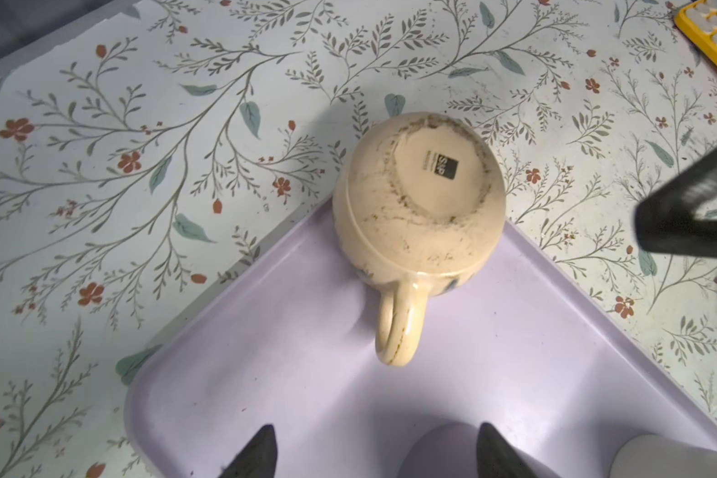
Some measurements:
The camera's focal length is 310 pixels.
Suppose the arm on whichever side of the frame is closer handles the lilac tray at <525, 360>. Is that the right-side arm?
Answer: yes
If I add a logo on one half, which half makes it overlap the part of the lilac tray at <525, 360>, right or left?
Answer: right
